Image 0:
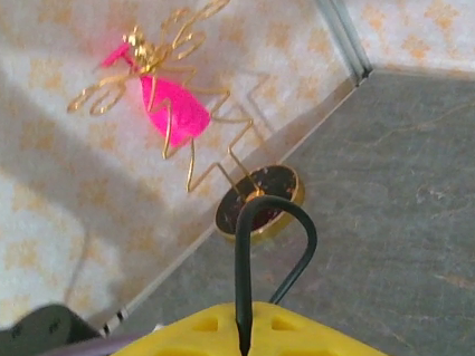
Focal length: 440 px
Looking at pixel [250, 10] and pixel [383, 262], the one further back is pixel [250, 10].
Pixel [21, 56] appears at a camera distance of 0.613 m.
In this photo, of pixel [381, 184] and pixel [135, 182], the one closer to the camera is pixel [381, 184].
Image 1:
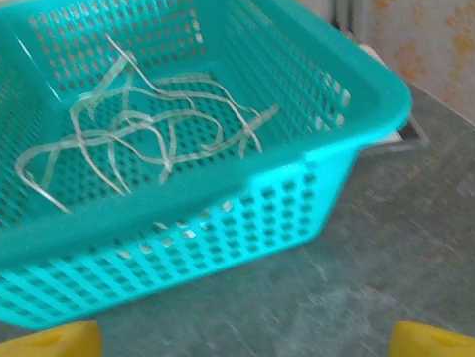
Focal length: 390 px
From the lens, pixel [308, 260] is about 0.238 m away.
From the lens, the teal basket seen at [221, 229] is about 0.193 m away.
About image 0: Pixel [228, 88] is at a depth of 0.775 m.
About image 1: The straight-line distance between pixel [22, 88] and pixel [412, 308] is 0.385 m.
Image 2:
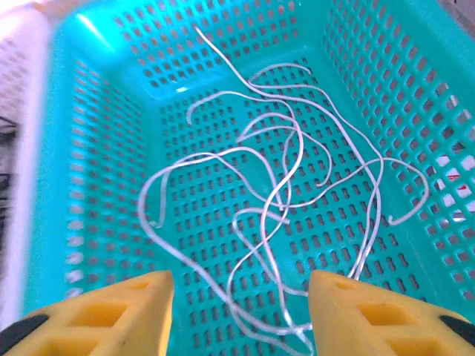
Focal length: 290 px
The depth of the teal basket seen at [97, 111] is 0.244 m.
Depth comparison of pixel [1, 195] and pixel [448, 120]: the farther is pixel [1, 195].
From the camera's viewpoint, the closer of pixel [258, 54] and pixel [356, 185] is pixel [356, 185].
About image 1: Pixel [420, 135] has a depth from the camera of 0.306 m.
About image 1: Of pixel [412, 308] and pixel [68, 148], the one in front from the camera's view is pixel [412, 308].
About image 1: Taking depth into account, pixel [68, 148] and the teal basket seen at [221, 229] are 0.230 m apart.
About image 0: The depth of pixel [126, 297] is 0.799 m.
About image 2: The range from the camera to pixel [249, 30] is 0.289 m.
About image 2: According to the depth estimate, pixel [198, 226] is 0.251 m from the camera.
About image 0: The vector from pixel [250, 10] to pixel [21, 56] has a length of 0.375 m.
